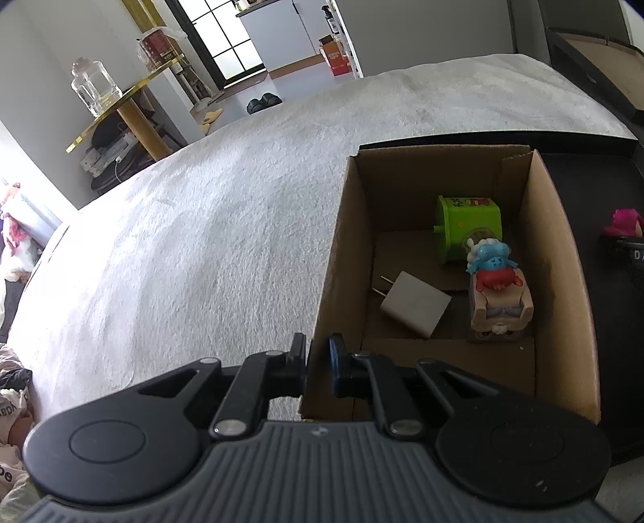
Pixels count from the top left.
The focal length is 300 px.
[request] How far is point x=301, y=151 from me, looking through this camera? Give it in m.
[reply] 0.424
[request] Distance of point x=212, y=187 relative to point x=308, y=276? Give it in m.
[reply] 0.287
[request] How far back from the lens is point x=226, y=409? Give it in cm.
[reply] 6.4
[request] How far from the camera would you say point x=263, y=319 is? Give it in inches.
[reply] 10.3
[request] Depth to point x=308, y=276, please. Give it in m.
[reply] 0.271
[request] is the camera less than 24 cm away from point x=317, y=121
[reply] no
